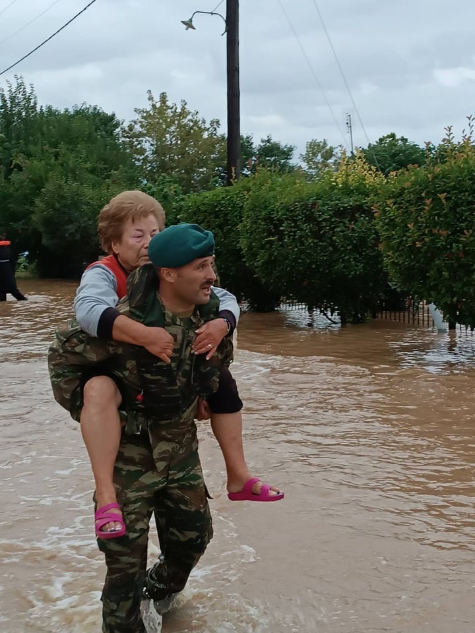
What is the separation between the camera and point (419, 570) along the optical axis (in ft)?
14.1

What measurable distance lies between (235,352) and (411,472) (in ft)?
18.5

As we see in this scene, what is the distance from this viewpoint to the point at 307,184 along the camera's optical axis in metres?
14.7

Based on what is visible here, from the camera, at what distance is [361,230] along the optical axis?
42.7 feet

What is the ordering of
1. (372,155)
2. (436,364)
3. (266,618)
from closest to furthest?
(266,618) < (436,364) < (372,155)

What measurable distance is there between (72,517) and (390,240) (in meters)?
6.71

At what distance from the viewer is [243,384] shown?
9.18 metres

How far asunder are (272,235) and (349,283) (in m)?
1.61

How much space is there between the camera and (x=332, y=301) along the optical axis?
46.3ft

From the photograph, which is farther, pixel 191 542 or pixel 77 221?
pixel 77 221

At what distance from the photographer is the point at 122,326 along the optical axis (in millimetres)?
3209

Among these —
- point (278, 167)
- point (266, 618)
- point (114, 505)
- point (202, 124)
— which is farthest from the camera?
point (202, 124)

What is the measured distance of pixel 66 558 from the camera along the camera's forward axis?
4656mm

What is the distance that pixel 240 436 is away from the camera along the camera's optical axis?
3.73 m

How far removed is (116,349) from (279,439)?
3.72 meters

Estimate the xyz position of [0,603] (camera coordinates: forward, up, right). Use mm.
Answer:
(4133, -1347, -1109)

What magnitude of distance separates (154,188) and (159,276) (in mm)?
23921

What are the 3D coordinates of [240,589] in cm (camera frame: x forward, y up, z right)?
(418, -129, 1)

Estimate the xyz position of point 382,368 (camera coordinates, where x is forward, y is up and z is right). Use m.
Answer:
(9.79, -0.58, 1.62)

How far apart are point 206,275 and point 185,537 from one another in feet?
3.55

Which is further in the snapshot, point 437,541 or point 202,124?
point 202,124

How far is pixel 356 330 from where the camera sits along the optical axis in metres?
13.4

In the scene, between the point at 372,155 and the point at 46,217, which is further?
the point at 372,155
